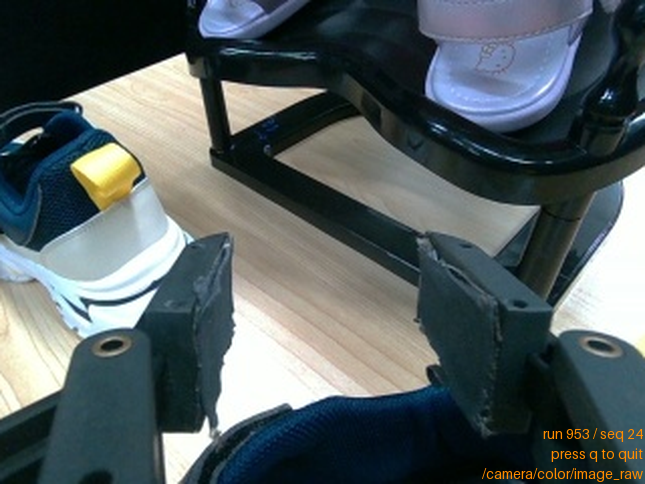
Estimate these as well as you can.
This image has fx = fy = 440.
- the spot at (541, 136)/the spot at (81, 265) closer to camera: The spot at (541, 136).
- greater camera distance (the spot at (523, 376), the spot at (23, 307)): The spot at (23, 307).
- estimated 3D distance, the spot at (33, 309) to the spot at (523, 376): 27.4 cm.
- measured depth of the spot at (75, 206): 20.0 cm.
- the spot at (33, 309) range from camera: 25.2 cm.
